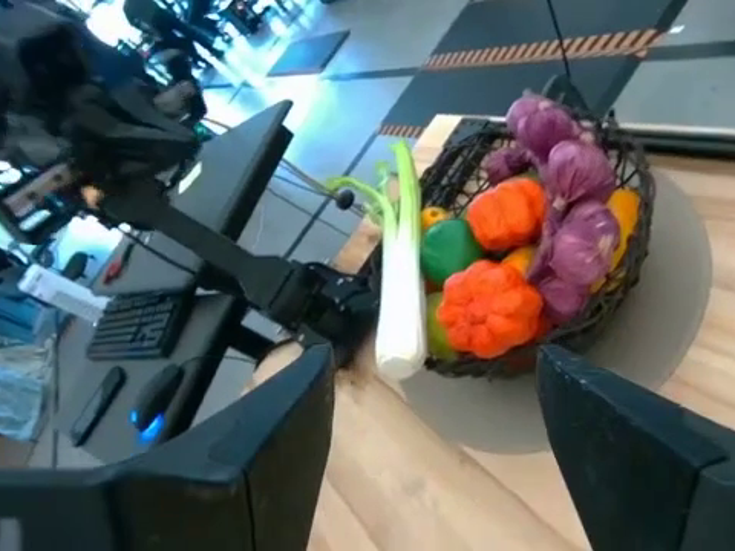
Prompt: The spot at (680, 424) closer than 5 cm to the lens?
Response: No

